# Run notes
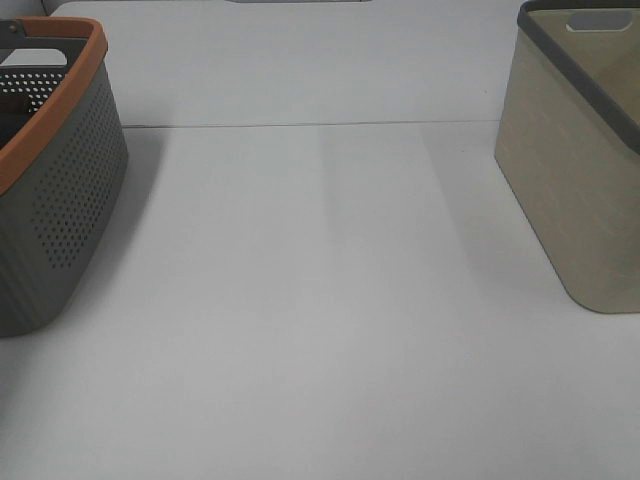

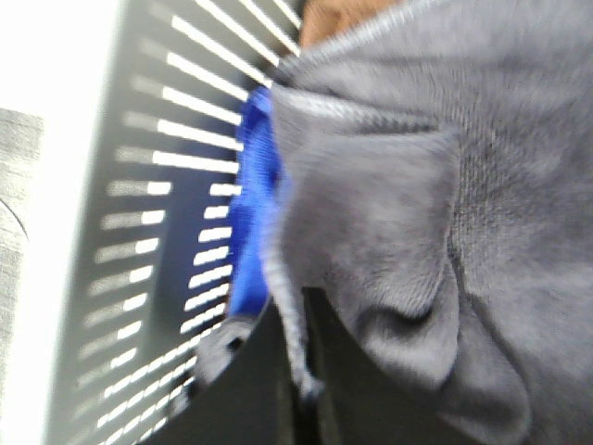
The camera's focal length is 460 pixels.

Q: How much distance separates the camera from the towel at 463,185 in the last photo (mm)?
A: ~156 mm.
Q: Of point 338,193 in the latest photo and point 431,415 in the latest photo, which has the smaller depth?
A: Point 431,415 in the latest photo.
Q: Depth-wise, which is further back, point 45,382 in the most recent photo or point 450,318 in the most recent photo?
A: Point 450,318 in the most recent photo.
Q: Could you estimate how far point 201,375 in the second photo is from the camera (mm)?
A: ~194 mm.
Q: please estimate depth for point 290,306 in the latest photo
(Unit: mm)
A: ~104 mm.
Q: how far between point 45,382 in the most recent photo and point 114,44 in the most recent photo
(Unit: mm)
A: ~93 mm.
